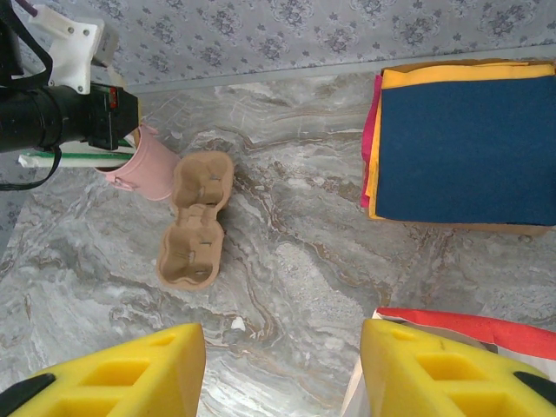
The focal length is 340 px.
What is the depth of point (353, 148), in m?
0.507
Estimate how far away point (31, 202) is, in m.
0.686
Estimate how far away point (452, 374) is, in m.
0.072
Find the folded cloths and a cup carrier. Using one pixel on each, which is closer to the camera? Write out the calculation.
Folded cloths: pixel (469, 148), depth ≈ 40.2 cm
Cup carrier: pixel (195, 221), depth ≈ 49.5 cm
Comparison: 40.2 < 49.5
Closer to the camera: folded cloths
